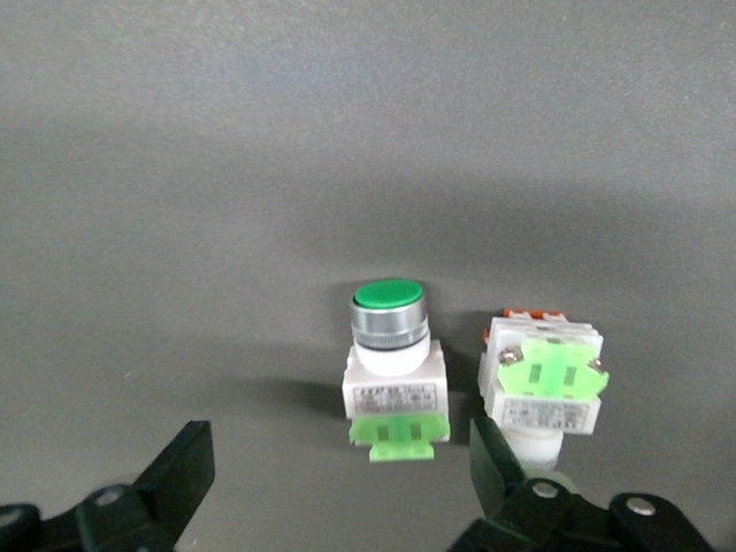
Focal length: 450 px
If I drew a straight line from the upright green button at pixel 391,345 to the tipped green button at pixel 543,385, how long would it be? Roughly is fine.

6 centimeters

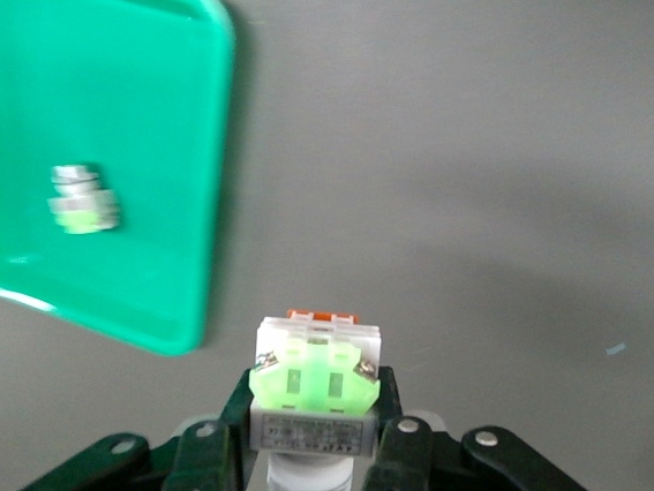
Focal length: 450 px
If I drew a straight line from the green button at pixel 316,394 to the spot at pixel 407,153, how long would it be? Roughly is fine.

25 centimeters

